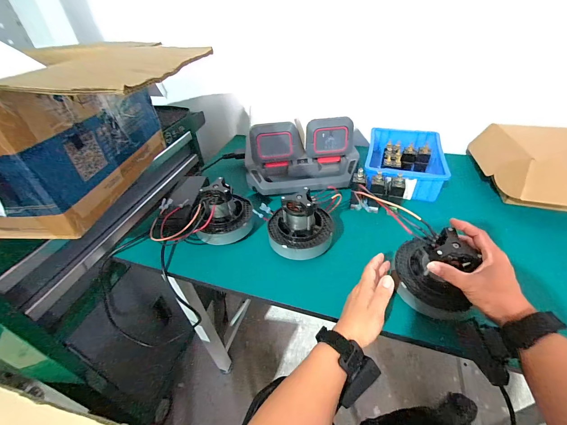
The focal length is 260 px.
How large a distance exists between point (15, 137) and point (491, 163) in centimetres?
84.2

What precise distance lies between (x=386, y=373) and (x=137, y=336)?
2.932 feet

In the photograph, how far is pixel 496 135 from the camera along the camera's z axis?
0.654 meters

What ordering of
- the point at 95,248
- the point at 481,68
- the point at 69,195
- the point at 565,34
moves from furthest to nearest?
the point at 481,68 > the point at 565,34 > the point at 95,248 > the point at 69,195

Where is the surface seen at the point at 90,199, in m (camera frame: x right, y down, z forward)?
(-0.290, -0.019, 0.392)

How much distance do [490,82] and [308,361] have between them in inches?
41.49

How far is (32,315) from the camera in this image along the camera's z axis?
0.448 metres

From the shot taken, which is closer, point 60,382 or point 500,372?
point 500,372

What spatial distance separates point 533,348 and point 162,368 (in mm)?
935

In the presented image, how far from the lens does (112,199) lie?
1.453 ft

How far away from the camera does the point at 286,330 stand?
3.800 feet

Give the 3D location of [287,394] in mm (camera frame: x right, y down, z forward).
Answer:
(5, 199, 284)

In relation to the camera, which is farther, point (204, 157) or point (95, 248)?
point (204, 157)

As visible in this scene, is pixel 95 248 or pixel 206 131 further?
pixel 206 131

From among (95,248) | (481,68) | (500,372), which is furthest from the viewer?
(481,68)

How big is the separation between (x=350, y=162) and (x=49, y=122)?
1.833 feet

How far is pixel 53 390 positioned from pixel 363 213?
2.715 feet

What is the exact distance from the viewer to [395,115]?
40.71 inches

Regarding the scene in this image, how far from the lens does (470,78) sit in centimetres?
88.7

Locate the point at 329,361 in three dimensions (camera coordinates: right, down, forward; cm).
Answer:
(5.5, 18.0, 31.4)

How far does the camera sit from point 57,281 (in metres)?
0.474

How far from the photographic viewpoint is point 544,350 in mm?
281

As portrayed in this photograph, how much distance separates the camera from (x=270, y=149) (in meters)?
0.608
